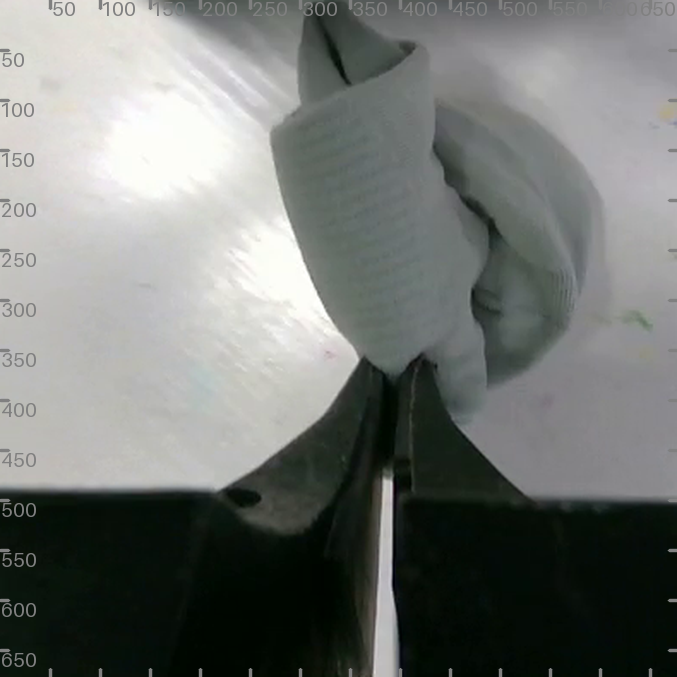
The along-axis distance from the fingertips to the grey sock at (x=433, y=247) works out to 0.3 inches.
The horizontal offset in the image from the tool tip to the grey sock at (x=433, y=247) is 0.3 inches right.
